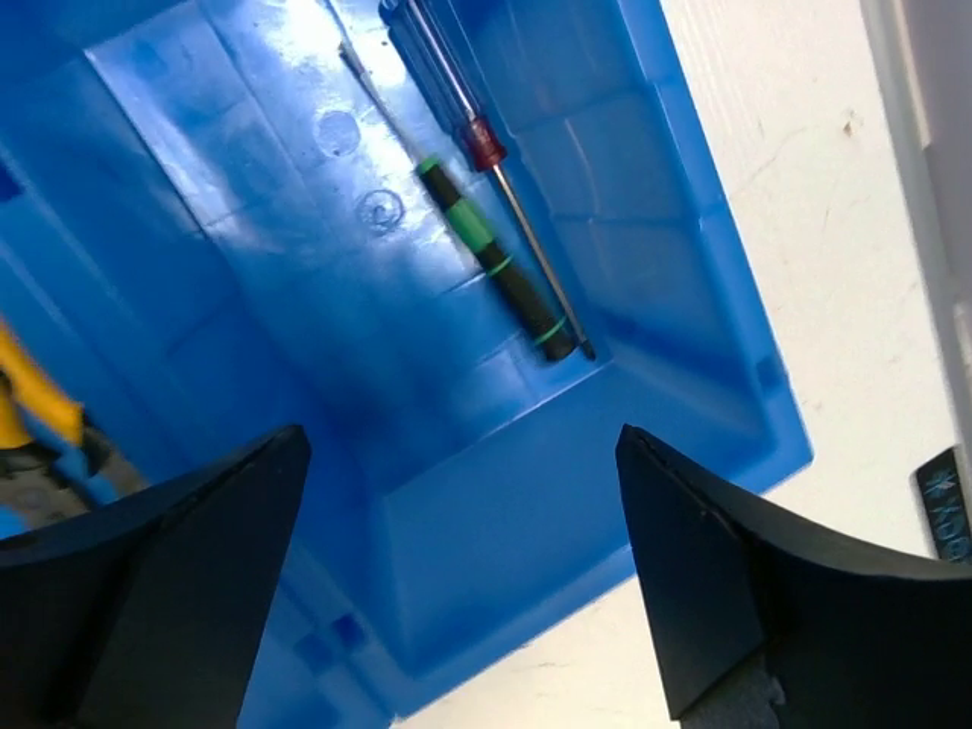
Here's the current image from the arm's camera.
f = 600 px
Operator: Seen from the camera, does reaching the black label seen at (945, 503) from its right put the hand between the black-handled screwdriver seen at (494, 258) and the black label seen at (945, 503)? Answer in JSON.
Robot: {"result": "no"}
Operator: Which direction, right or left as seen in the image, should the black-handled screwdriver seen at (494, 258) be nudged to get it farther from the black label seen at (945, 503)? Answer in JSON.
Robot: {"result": "left"}
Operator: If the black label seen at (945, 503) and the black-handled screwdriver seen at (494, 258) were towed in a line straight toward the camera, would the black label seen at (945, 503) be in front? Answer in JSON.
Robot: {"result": "no"}
